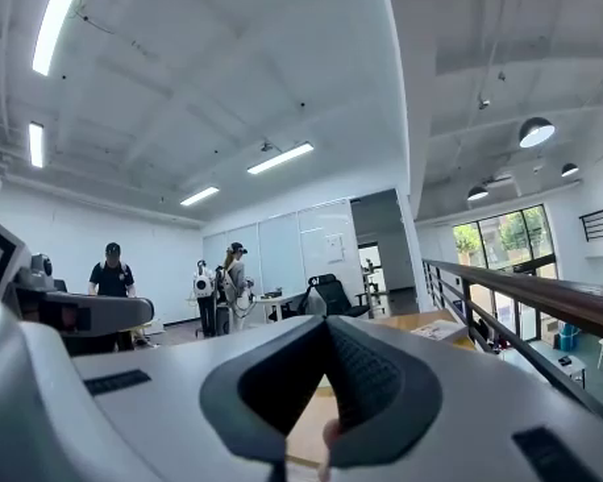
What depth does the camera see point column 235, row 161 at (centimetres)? 405.0
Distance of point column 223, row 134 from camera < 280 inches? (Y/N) Y
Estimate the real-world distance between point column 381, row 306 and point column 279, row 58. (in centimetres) 523.8
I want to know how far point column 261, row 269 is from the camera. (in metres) 4.299
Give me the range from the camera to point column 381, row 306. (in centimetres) 454.5
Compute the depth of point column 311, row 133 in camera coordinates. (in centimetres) 331.9
